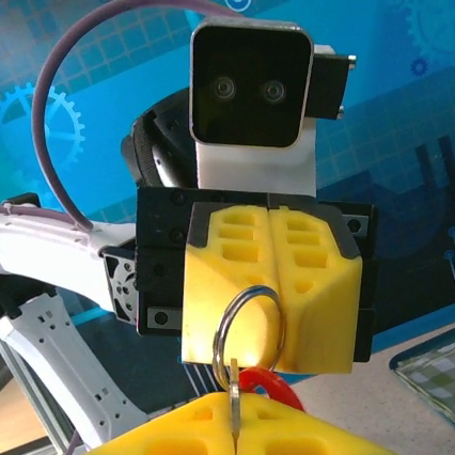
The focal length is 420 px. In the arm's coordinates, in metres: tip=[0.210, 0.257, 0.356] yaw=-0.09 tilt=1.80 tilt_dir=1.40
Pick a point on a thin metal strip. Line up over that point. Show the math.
Thin metal strip: pixel (234, 411)
Going straight down, the gripper lands: below the picture
Gap right in the picture ≈ 0.002 m
Gap up in the picture ≈ -0.014 m, after correcting for the viewing angle (in raw pixels, the point is above the landing spot)
Picture right, in the arm's axes = (cos(yaw), sin(yaw)) = (cos(-0.09), sin(-0.09)) = (0.996, -0.090)
Picture up, in the arm's axes = (-sin(yaw), cos(yaw)) = (0.090, 0.996)
Move = gap right * picture right + gap up * picture up = 0.002 * (0.996, -0.090) + (-0.014) * (0.090, 0.996) = (0.001, -0.014) m
Target = tip + move = (0.210, 0.257) + (0.001, -0.014) = (0.211, 0.243) m
Length of the move = sqrt(0.001^2 + (-0.014)^2) = 0.014 m
Lined up already (within 0.02 m)? 0.014 < 0.02, so yes
